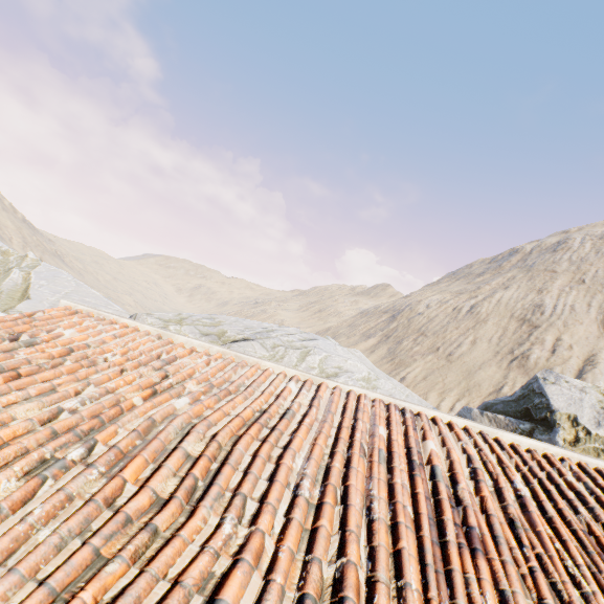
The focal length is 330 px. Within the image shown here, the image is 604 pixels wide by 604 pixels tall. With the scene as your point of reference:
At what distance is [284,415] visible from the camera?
3.40 metres

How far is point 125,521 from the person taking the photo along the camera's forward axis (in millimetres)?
1920

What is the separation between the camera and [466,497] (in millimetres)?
2674

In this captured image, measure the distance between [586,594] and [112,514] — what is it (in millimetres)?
3005

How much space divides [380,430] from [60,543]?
8.84 ft

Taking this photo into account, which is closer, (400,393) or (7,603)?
(7,603)

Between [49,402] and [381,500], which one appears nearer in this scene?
[381,500]

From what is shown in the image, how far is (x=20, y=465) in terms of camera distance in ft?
7.02

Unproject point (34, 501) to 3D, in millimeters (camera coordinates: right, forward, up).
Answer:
(-1543, 1971, -1162)

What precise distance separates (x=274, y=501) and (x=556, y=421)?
1346cm

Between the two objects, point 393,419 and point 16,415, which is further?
point 393,419

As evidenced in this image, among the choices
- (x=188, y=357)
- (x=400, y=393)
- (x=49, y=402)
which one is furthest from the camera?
(x=400, y=393)

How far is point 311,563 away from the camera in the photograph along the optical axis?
1900mm

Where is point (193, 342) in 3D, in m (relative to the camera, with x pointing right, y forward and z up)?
(-1.50, 4.71, -0.58)

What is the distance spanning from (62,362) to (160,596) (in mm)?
2700

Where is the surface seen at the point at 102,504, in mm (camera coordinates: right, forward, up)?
(-1180, 2007, -1205)

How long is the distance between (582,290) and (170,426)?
54.8 m

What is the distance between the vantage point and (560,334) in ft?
117

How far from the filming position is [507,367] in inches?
1301

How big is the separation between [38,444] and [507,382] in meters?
36.1

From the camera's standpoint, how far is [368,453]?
3.07 metres

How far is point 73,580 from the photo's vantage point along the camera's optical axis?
1.61m

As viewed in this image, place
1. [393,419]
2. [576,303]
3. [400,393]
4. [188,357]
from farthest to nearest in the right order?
[576,303], [400,393], [188,357], [393,419]
